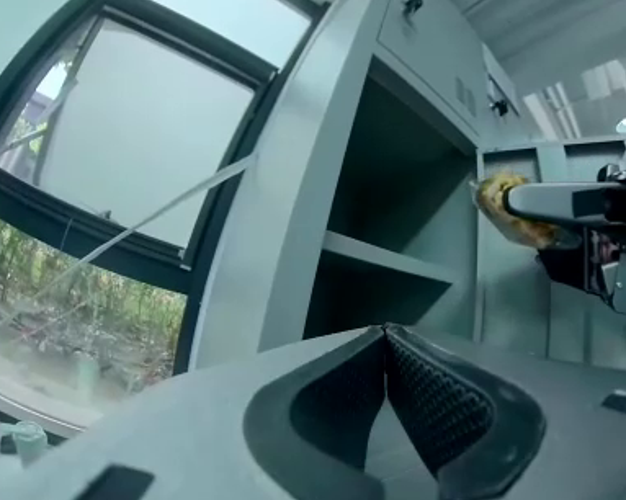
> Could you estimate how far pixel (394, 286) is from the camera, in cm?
46.3 cm
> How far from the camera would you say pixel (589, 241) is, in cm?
14.5 cm
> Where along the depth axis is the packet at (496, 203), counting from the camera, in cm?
15.8 cm
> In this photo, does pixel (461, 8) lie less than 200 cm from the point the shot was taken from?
yes
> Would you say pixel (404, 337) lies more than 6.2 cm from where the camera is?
yes
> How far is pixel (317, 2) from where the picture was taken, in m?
0.998 m
